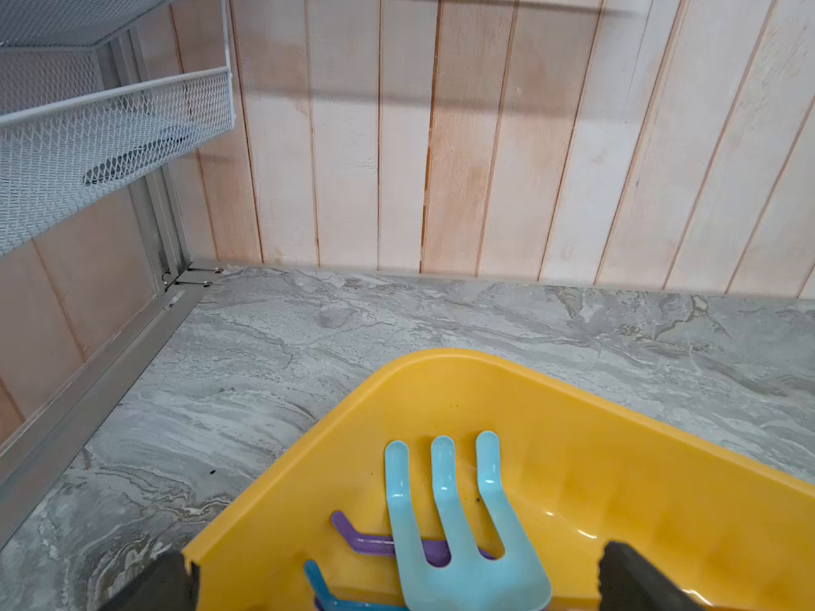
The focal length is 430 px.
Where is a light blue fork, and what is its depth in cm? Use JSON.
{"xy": [477, 594], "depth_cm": 17.9}
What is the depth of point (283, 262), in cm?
46.4
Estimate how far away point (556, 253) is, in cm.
45.4
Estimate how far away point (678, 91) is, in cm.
38.4
